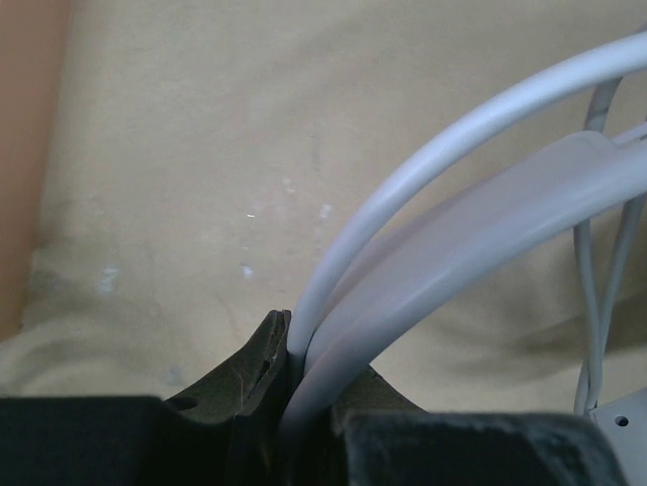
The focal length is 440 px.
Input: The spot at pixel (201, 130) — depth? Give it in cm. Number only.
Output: 22.4
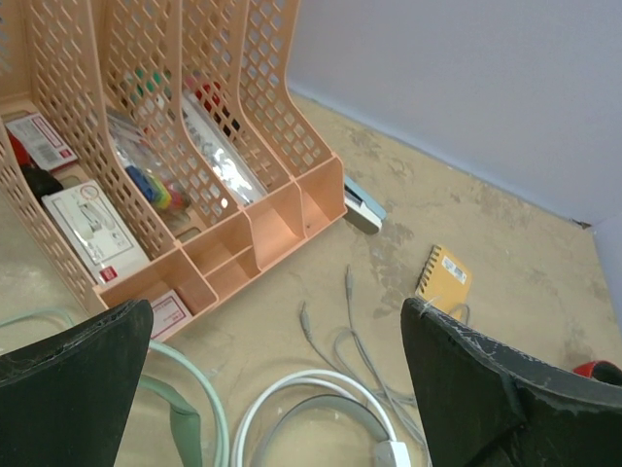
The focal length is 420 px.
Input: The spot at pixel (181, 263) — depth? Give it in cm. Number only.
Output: 39.4
